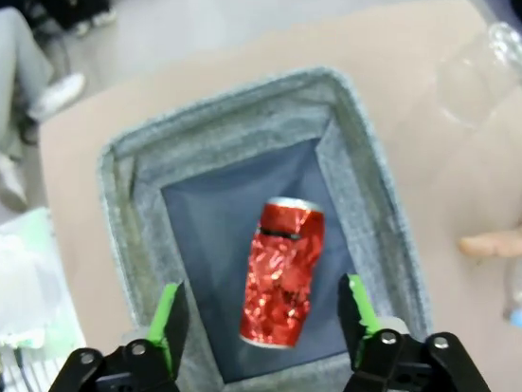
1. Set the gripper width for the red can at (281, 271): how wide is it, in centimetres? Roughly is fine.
Around 6 cm
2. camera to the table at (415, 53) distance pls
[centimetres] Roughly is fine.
Around 35 cm
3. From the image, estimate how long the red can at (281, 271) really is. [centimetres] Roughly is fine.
Around 12 cm
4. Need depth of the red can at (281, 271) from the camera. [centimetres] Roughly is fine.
Around 28 cm
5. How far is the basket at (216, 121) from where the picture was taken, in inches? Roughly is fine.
Around 12 in
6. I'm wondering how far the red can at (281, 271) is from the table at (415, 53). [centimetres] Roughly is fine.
Around 29 cm
